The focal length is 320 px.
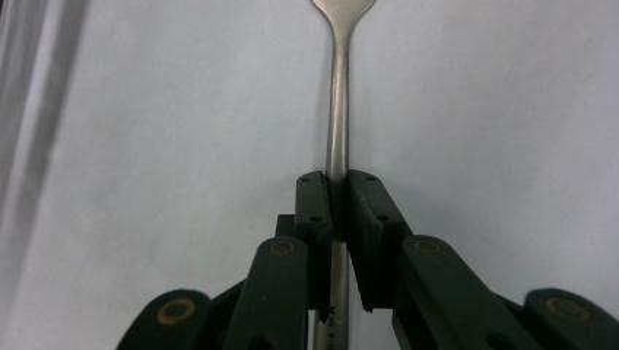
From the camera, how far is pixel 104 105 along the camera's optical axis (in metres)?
0.105

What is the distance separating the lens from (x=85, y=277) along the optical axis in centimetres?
11.7

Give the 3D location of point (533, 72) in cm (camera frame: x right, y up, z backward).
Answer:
(7.0, 3.3, -9.9)

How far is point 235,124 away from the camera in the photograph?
0.344ft

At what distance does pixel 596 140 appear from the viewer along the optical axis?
102 millimetres

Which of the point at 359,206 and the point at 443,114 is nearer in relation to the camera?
the point at 359,206

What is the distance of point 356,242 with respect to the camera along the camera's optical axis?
0.082 meters

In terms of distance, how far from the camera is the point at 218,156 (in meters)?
0.107

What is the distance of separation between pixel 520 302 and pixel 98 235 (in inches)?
6.05

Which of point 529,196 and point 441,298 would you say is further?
point 529,196

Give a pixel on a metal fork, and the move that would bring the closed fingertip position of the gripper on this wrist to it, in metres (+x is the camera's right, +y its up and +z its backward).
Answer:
(339, 94), offset (0.000, 0.033, 0.012)

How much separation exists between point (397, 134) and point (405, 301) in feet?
0.179

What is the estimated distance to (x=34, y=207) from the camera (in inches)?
4.42

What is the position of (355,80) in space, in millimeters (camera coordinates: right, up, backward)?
(15, 30, -101)

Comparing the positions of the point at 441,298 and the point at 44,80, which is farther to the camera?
the point at 44,80

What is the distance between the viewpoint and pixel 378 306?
0.247 ft
